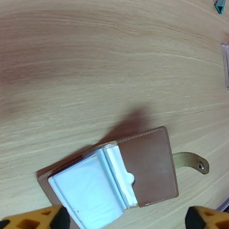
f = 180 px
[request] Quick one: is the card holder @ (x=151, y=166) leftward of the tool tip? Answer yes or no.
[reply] no
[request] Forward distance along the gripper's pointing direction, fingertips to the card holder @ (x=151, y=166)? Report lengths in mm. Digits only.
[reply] 106
